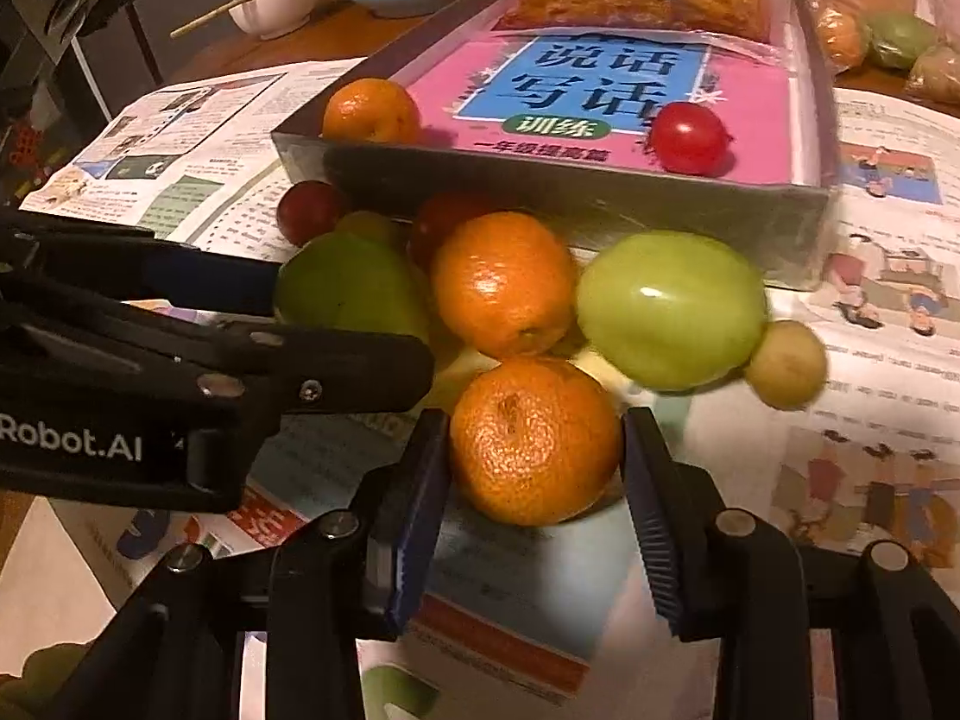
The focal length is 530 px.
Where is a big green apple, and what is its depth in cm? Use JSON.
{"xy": [672, 306], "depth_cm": 12.4}
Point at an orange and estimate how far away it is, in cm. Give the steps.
Location: (533, 427)
Endpoints: (450, 441), (621, 441)
Size in pixels = 621 − 450 = 171 px
True size ≈ 3.7 cm
Distance = focal length × true size ÷ size in pixels = 530 × 3.7 ÷ 171 = 11.5 cm
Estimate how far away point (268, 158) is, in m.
0.275
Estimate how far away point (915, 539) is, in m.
0.099
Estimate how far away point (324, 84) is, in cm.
34.9
